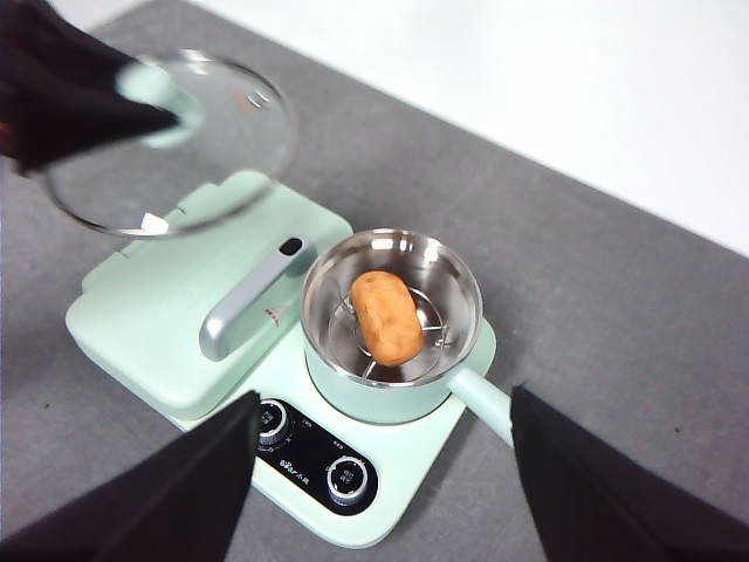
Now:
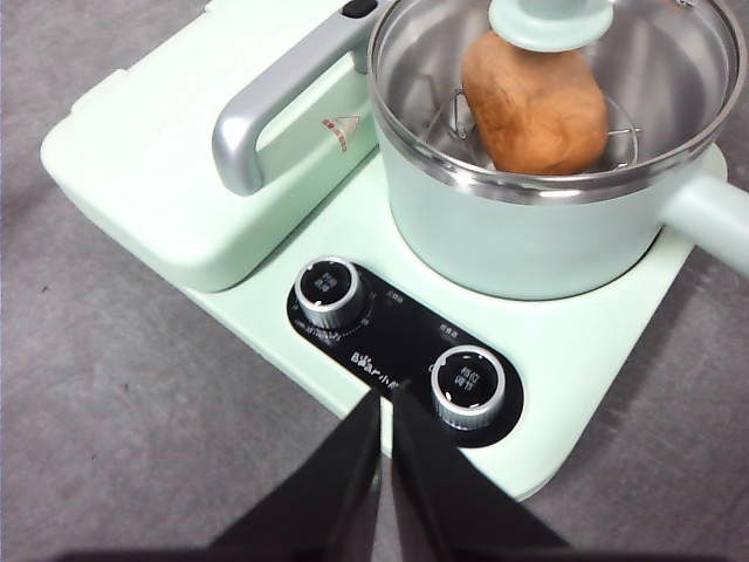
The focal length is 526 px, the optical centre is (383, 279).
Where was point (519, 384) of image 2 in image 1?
[375, 479]
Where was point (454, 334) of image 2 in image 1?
[341, 447]
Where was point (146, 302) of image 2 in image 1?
[128, 417]
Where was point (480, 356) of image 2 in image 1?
[354, 463]
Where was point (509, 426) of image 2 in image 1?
[369, 502]
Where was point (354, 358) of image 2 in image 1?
[281, 463]
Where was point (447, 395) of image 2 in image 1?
[335, 486]
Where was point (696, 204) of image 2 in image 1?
[461, 385]
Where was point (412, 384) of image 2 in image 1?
[316, 479]
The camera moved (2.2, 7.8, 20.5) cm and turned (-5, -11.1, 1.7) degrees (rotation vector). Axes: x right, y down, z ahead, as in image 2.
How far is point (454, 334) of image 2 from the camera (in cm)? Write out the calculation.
Match in image 1: (341, 447)
Lens distortion: small
Without the rotation = (341, 447) rotated by (5, 11.1, -1.7) degrees = (447, 398)
Parallax in y = 398 - 334 = 64 px
Pixels from centre = 398 - 279 = 119 px
Depth = (focal length * move down - pixels from centre * move ahead) / parallax = (526 * 7.8 - 119 * 20.5) / 64 = (4102.8 - 2439.5) / 64 = 1663.3 / 64 = 26.0 cm
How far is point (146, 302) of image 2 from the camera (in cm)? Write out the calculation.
Match in image 1: (128, 417)
Lens distortion: small
Without the rotation = (128, 417) rotated by (5, 11.1, -1.7) degrees = (251, 367)
Parallax in x = 251 - 146 = 105 px
Pixels from centre = 251 - 383 = -132 px
Depth = (focal length * move right - pixels from centre * move ahead) / parallax = (526 * 2.2 - (-132) * 20.5) / 105 = (1157.2 - (-2706)) / 105 = 3863.2 / 105 = 36.8 cm
